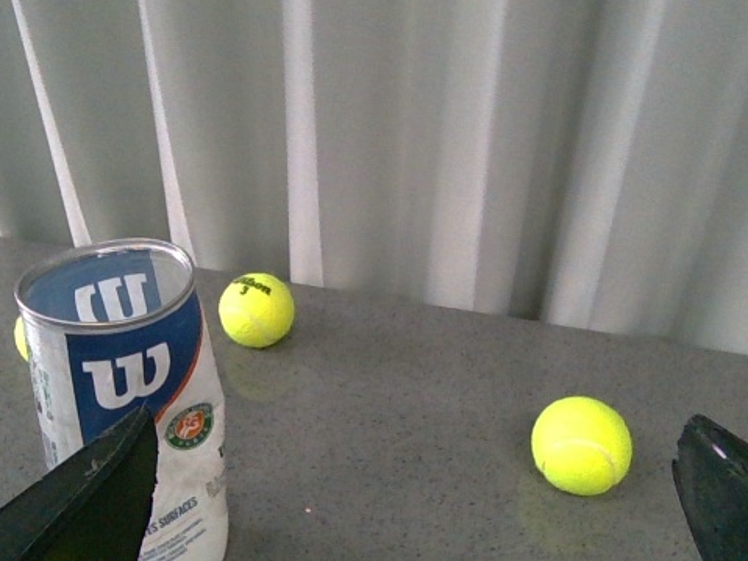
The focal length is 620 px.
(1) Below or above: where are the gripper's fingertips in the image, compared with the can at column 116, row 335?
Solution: below
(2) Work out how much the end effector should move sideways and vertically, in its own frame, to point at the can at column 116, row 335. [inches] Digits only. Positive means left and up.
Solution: +4.0, -2.7
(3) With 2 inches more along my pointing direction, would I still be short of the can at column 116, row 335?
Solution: yes
